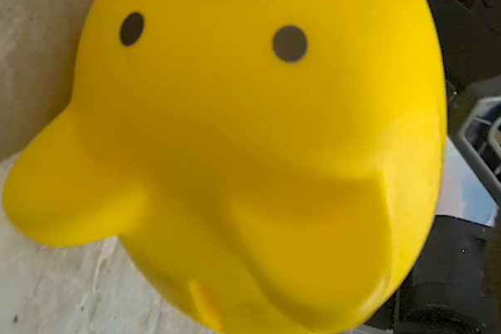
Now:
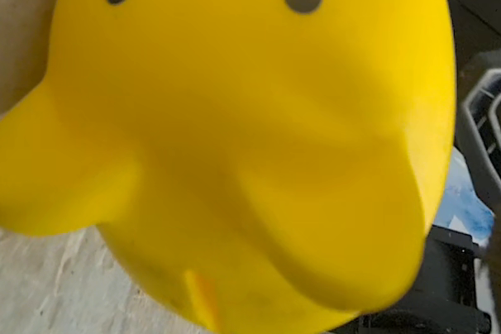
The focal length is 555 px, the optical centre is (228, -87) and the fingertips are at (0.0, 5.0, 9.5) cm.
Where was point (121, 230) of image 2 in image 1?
[136, 242]
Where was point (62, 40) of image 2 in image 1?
[83, 75]
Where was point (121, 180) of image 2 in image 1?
[133, 201]
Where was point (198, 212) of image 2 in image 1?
[199, 232]
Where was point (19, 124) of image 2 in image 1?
[45, 150]
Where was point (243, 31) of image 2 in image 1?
[237, 76]
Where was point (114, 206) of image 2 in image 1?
[128, 222]
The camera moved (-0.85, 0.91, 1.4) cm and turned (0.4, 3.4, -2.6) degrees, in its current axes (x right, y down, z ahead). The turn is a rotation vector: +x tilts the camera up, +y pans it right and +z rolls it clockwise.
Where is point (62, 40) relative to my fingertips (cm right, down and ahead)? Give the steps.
In image 1: (83, 75)
Lens distortion: small, but non-square pixels can throw off triangulation
Depth ≈ 11.1 cm
Right of the camera = (x − centre x) × depth / focal length = (62 − 228) × 11.1 / 555 = -3.3 cm
Down from the camera = (y − centre y) × depth / focal length = (40 − (-87)) × 11.1 / 555 = 2.5 cm
From the fingertips = (right, down, depth) − fingertips = (-3.3, 2.5, 11.1) − (0.0, 5.0, 9.5) = (-3.3, -2.5, 1.6) cm
If I closed now, would that point be between the fingertips? no
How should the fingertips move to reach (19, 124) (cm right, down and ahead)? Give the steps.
In image 1: (45, 150)
Lens distortion: small, but non-square pixels can throw off triangulation
Depth ≈ 10.4 cm
Right of the camera ≈ -3.9 cm
Down from the camera ≈ 3.7 cm
From the fingertips = (right, down, depth) − fingertips = (-3.9, 3.7, 10.4) − (0.0, 5.0, 9.5) = (-3.9, -1.3, 0.9) cm
If I closed now, would that point be between the fingertips? maybe
